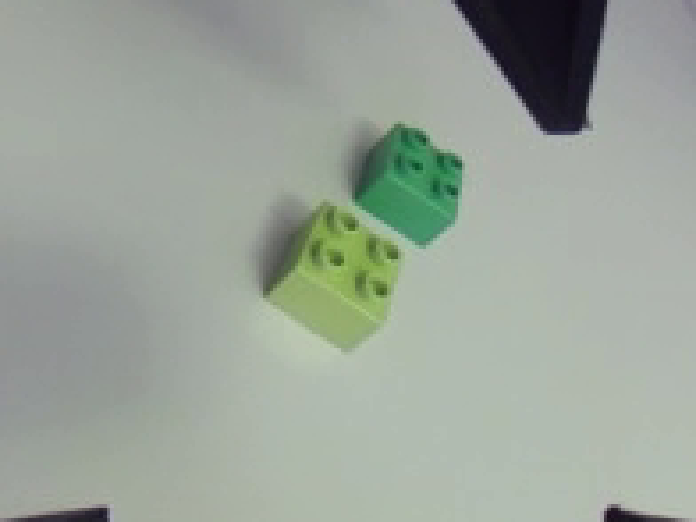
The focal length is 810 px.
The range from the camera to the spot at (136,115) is 247 millimeters.
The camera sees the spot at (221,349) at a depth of 219 millimeters.
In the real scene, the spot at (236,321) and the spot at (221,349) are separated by 11 millimeters, point to point.
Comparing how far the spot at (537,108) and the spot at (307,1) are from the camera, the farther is the spot at (307,1).
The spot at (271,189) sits 264 millimeters from the camera.
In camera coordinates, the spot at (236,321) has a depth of 228 millimeters.
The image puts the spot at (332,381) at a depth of 236 millimeters.
